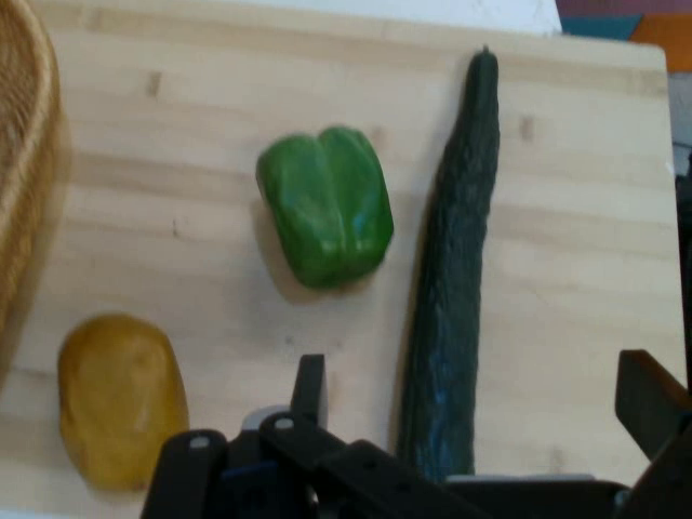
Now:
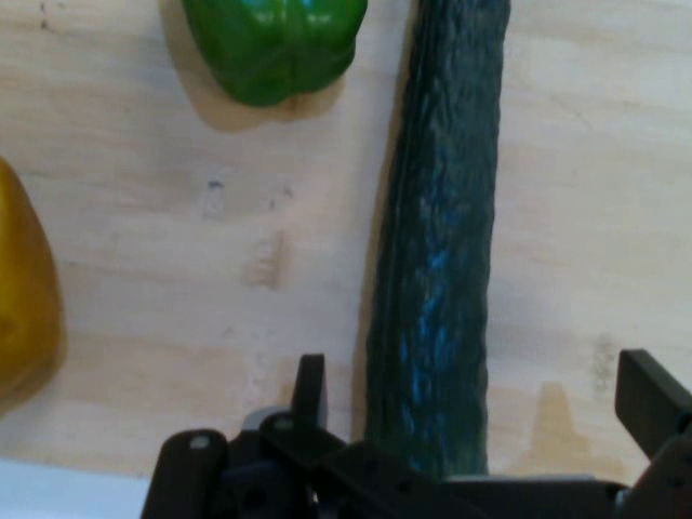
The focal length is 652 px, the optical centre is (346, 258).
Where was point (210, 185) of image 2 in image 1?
[286, 340]
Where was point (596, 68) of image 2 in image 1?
[545, 260]
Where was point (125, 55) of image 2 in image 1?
[230, 253]
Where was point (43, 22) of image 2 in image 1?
[174, 231]
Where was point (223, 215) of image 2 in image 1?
[295, 362]
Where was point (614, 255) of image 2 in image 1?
[562, 390]
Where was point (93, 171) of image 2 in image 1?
[209, 332]
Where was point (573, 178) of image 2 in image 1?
[532, 336]
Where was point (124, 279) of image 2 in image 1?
[230, 407]
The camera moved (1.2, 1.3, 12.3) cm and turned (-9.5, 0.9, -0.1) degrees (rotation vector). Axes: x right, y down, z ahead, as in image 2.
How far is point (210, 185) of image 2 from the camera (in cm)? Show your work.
Same point in image 1: (286, 340)
Lens distortion: small
Without the rotation = (286, 340) rotated by (9.5, -0.9, 0.1) degrees = (276, 231)
Parallax in x = 276 − 210 = 66 px
Pixels from centre = 276 − 346 = -70 px
Depth = (focal length × move right − pixels from centre × move ahead) / parallax = (652 × 1.2 − (-70) × 12.3) / 66 = (782.4 − (-861)) / 66 = 1643.4 / 66 = 24.9 cm
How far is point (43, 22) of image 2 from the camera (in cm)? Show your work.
Same point in image 1: (174, 231)
Lens distortion: small
Without the rotation = (174, 231) rotated by (9.5, -0.9, 0.1) degrees = (159, 120)
Parallax in x = 159 − 43 = 116 px
Pixels from centre = 159 − 346 = -187 px
Depth = (focal length × move right − pixels from centre × move ahead) / parallax = (652 × 1.2 − (-187) × 12.3) / 116 = (782.4 − (-2300.1)) / 116 = 3082.5 / 116 = 26.6 cm
